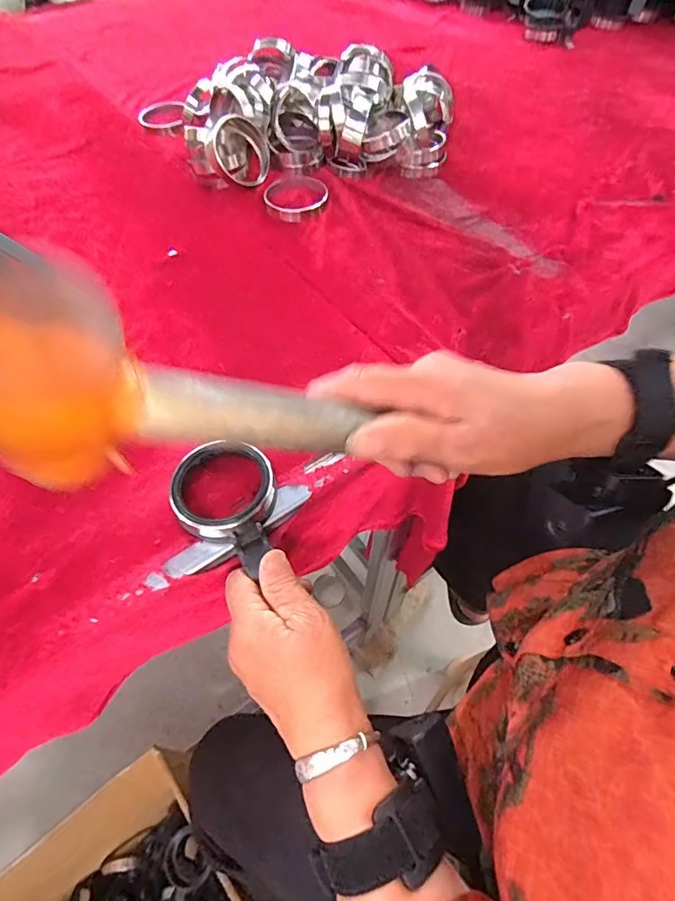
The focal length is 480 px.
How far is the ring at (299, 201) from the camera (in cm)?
54.1
